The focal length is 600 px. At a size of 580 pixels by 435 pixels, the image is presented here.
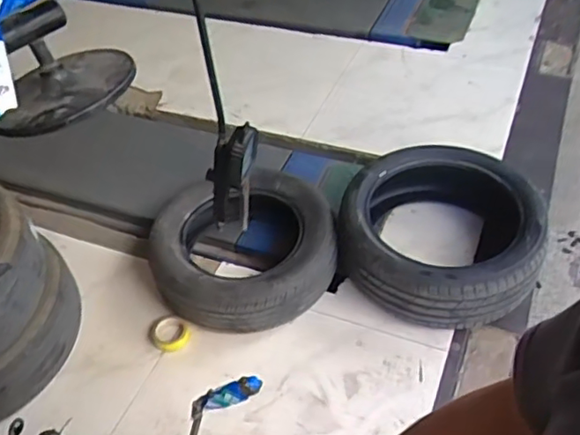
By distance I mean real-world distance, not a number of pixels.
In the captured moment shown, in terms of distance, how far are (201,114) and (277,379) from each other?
1366 millimetres

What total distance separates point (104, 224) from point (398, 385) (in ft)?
3.79

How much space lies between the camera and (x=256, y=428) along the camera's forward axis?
5.041 feet

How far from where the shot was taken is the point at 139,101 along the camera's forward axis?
2.66 meters

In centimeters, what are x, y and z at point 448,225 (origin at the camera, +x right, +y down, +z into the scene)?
(53.5, 2.8, 202.1)

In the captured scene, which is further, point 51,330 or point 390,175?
point 390,175

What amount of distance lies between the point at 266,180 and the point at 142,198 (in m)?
0.79

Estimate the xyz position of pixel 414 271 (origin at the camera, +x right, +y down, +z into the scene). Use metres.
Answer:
(0.344, 0.150, 1.648)

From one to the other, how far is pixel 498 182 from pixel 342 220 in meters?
0.52

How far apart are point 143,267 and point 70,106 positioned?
111.5 centimetres

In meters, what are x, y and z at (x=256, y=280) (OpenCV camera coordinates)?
(-0.098, 0.181, 1.717)

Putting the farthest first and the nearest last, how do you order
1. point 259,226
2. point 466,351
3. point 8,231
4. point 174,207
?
point 259,226 → point 174,207 → point 466,351 → point 8,231

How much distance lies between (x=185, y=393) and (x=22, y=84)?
38.73 inches

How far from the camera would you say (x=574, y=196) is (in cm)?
210.0

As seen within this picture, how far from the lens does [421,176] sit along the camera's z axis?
2016 mm

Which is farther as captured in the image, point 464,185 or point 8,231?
point 464,185

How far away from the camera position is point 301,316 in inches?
69.67

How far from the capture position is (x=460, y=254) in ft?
6.41

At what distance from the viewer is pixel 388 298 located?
171.6 cm

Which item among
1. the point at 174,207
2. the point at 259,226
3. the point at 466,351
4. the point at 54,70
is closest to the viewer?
the point at 54,70

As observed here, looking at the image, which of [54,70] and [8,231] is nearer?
[54,70]

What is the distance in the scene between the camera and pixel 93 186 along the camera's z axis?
7.995 ft

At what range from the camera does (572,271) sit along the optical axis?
186.7 cm
